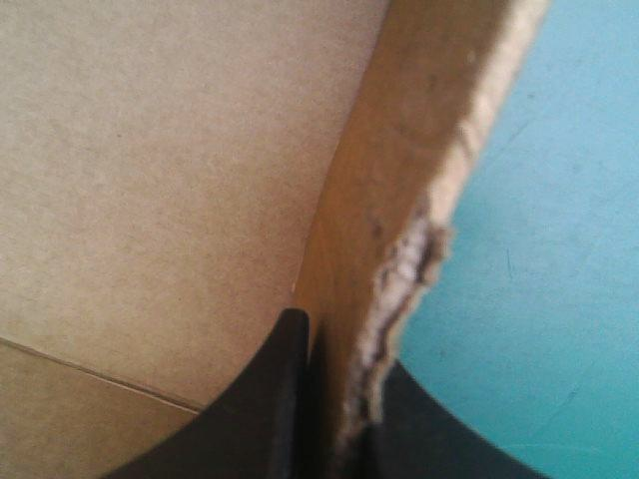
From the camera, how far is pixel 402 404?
79mm

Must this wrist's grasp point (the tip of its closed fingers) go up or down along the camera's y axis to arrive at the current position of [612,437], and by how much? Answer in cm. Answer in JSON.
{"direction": "down", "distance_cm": 4.8}

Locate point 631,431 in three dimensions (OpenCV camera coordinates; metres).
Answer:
(0.112, 0.077, 0.178)

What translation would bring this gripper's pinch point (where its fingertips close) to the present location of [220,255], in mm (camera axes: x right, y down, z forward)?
(-35, -19, 45)

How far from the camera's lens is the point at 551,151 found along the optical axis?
155 mm

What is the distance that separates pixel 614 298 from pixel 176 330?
0.491 feet

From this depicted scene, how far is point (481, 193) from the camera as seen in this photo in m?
0.16

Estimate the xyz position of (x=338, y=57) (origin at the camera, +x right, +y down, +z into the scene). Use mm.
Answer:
(6, -48, 149)

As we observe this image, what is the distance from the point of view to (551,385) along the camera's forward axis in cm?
17.6

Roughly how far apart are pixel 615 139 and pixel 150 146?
0.14m

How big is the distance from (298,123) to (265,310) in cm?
6.5

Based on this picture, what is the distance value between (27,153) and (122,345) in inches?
2.88

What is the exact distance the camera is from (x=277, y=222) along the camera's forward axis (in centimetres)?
16.3

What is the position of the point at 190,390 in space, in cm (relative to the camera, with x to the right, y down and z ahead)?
(-4.6, 6.2, 17.7)

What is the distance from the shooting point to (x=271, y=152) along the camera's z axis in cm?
15.8

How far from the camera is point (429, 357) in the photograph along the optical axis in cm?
17.6

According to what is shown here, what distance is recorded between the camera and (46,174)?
0.17m

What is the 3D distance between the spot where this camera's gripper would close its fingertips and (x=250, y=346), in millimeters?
60

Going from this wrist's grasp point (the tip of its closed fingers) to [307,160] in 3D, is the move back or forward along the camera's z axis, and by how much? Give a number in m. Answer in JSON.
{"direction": "forward", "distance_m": 0.035}

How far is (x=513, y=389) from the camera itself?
177 mm

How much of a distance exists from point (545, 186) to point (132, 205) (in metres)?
0.14

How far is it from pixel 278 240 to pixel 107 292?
64 mm
